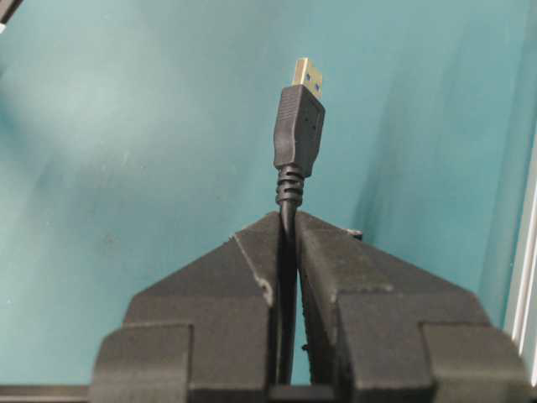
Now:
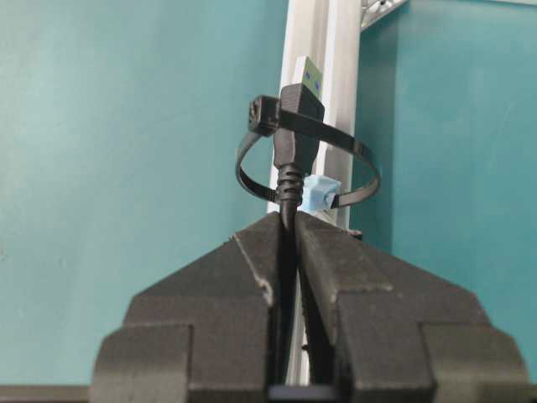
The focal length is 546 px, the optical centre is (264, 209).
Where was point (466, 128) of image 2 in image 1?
out of view
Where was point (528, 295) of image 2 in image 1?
out of view
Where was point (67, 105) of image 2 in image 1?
hidden
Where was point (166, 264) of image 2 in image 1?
hidden
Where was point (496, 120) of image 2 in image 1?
out of view
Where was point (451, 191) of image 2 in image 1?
out of view
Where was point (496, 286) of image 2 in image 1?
out of view
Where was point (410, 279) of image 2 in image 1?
on the gripper
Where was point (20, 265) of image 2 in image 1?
hidden
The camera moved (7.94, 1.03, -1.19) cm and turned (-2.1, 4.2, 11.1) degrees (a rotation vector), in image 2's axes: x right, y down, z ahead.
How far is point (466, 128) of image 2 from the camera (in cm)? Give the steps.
Same point in image 1: out of view, so can't triangulate
Depth ≈ 23.1 cm
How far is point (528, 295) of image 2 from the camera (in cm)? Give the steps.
Same point in image 1: out of view, so can't triangulate
Depth ≈ 20.9 cm
